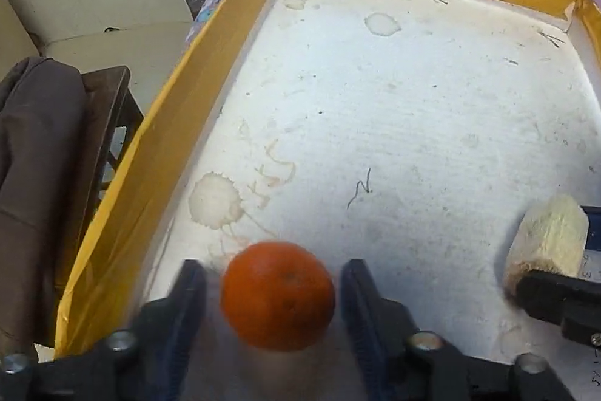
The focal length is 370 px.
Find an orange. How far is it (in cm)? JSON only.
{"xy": [278, 291], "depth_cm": 9.6}
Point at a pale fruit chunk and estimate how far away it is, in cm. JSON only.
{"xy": [551, 237], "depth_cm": 9.9}
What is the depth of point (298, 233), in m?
0.137
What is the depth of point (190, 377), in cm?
11.0
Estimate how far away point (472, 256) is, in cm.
12.6
